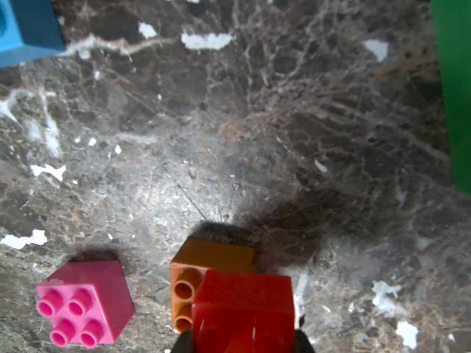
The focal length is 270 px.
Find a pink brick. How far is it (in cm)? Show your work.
Location: (86, 302)
Edges: (71, 262), (97, 344)
Apparent size = √((97 - 71)² + (344 - 262)²) = 86 px
Physical size ≈ 4.0 cm
Distance from the camera = focal length · physical size / apparent size = 270 · 4.0 / 86 = 12.6 cm
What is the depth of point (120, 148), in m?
0.12
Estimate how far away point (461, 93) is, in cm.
7.8
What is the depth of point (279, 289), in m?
0.09
